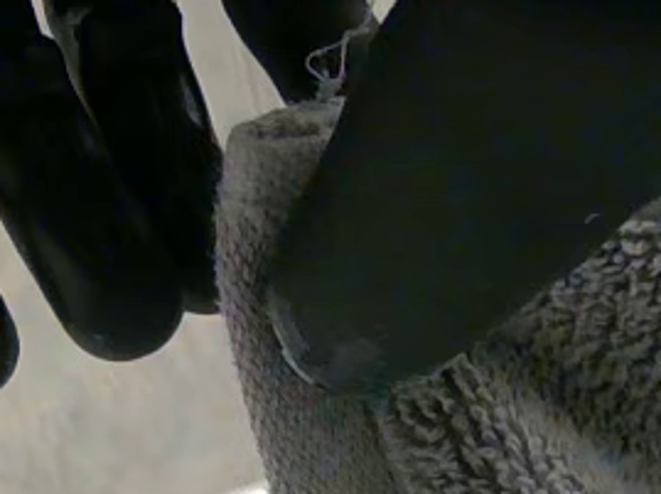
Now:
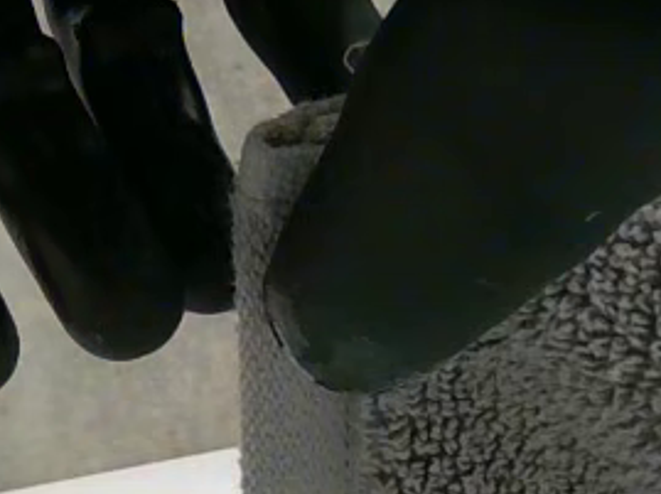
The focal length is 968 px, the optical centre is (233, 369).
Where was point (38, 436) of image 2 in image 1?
out of view
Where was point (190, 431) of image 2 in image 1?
out of view
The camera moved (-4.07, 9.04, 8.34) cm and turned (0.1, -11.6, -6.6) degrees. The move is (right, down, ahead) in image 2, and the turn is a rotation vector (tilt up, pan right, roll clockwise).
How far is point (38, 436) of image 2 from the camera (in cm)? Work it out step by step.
Same point in image 1: out of view, so can't triangulate
Estimated depth: about 67.5 cm
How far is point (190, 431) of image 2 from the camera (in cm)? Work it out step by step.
Same point in image 1: out of view, so can't triangulate
Estimated depth: about 67.6 cm
